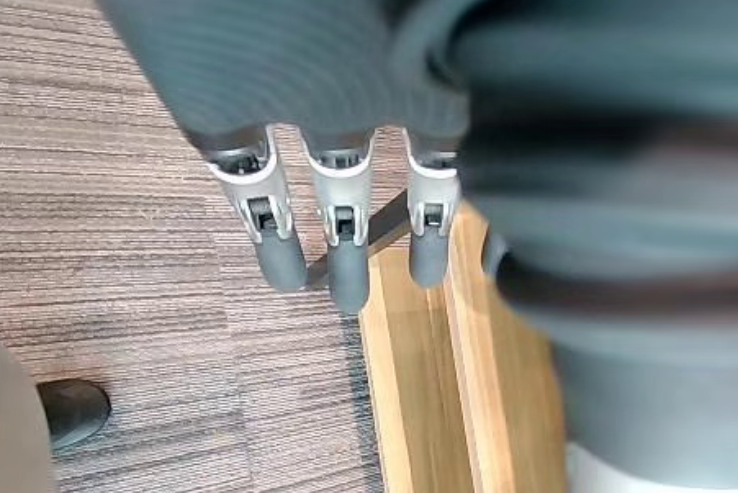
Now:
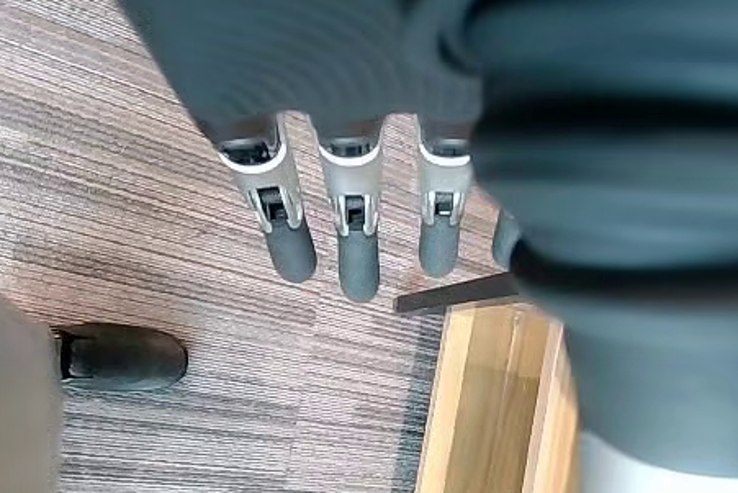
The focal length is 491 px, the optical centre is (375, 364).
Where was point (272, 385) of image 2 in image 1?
[206, 398]
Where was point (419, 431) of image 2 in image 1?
[369, 394]
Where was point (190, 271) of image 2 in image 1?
[79, 311]
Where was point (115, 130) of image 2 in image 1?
out of view
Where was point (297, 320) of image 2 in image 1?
[208, 326]
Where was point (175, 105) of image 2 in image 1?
[3, 149]
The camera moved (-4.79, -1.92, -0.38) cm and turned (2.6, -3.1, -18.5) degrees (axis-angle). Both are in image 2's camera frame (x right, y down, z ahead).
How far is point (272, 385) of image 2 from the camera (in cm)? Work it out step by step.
In image 1: (206, 398)
Lens distortion: small
Corrected for the turn = (206, 398) rotated by (-2.6, 3.1, 18.5) degrees = (229, 369)
Shift in x = 229 − 272 = -43 px
Pixels from centre = 229 − 375 = -146 px
Depth = (focal length × move right − pixels from centre × move ahead) / shift = (491 × (-4.79) − (-146) × (-0.38)) / (-43) = (-2351.89 − 55.48) / (-43) = -2407.37 / (-43) = 56.0 cm
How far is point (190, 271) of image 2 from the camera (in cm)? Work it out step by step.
In image 1: (79, 311)
Lens distortion: small
Corrected for the turn = (79, 311) rotated by (-2.6, 3.1, 18.5) degrees = (143, 251)
Shift in x = 143 − 190 = -47 px
Pixels from centre = 143 − 375 = -232 px
Depth = (focal length × move right − pixels from centre × move ahead) / shift = (491 × (-4.79) − (-232) × (-0.38)) / (-47) = (-2351.89 − 88.16) / (-47) = -2440.05 / (-47) = 51.9 cm
